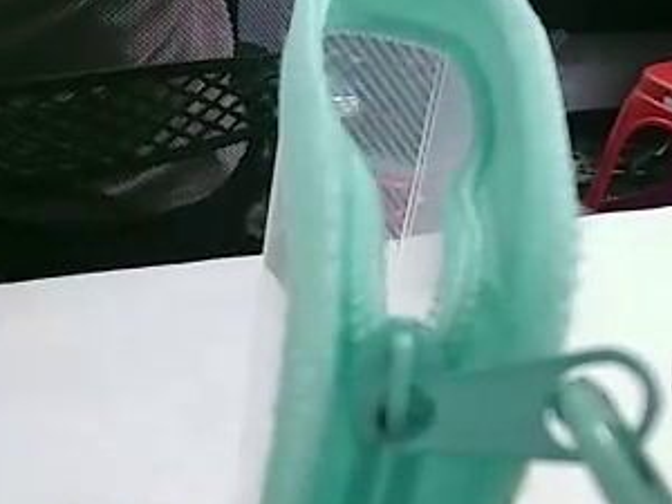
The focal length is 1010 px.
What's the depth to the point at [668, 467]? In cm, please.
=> 40
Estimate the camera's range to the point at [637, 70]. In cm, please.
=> 294
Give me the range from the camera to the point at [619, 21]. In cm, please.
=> 283
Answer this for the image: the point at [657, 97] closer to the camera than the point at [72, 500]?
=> no
